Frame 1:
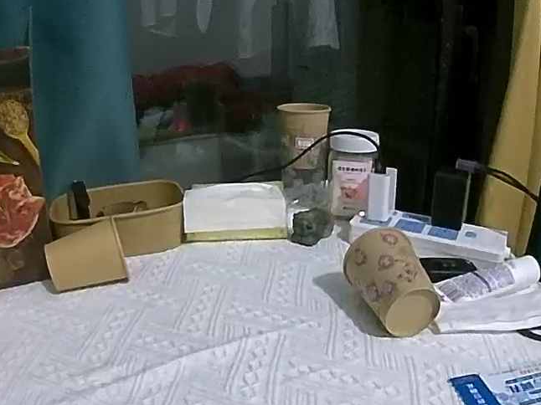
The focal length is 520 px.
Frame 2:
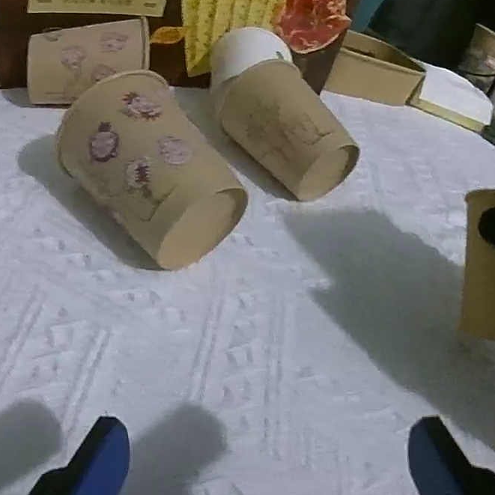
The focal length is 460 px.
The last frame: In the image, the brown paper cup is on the left.
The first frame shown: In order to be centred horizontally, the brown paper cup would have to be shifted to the left.
